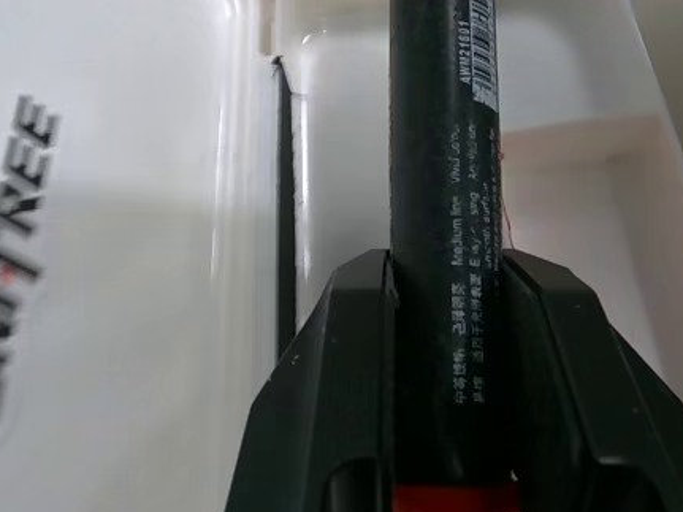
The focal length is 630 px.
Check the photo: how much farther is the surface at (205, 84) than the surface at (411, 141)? 4.3 centimeters
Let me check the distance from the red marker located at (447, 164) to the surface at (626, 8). 8.6 centimeters
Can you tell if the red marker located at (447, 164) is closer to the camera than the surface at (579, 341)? No
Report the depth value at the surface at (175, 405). 10.8 centimeters
